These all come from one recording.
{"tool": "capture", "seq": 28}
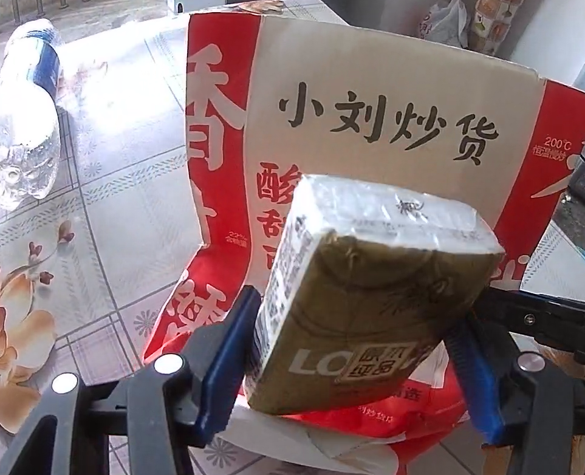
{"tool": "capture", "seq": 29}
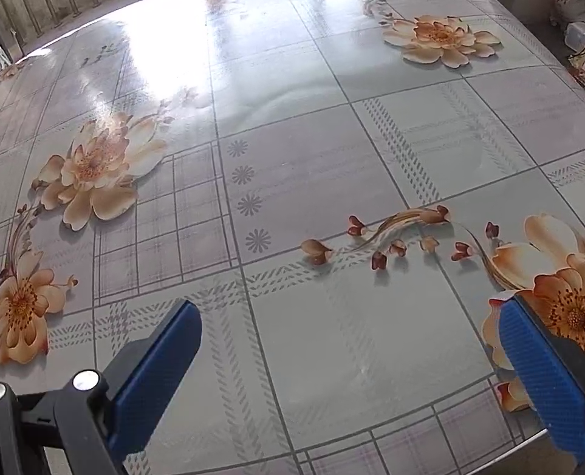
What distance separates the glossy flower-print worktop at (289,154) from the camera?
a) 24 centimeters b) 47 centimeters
a
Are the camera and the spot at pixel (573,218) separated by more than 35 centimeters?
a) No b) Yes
a
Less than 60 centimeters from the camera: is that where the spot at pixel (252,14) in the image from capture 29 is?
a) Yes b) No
a
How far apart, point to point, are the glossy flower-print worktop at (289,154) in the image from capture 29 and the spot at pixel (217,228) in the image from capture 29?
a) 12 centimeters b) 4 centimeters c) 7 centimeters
c
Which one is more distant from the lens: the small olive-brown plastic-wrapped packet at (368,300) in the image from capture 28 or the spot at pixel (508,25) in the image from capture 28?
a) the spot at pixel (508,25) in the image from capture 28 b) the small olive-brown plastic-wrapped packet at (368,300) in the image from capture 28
a
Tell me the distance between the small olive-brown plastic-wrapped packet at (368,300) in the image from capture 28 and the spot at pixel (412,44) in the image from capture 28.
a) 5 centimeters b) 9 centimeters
b
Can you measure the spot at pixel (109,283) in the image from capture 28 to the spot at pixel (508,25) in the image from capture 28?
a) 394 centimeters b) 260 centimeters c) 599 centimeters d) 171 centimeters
d
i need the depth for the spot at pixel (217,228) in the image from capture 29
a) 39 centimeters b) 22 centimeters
b
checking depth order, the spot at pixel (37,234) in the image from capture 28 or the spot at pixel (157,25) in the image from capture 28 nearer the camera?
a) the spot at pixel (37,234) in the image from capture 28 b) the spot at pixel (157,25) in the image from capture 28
a
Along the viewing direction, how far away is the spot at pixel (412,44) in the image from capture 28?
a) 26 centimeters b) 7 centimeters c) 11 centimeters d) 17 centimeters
c
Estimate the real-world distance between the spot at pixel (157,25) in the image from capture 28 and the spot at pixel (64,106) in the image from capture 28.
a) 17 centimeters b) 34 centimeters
a
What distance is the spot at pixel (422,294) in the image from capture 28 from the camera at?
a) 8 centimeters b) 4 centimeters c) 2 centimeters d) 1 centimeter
a
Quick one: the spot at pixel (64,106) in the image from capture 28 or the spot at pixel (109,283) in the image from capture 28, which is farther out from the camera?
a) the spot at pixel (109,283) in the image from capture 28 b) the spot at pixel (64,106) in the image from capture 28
b
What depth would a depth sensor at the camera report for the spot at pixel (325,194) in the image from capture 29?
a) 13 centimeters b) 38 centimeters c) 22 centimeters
c
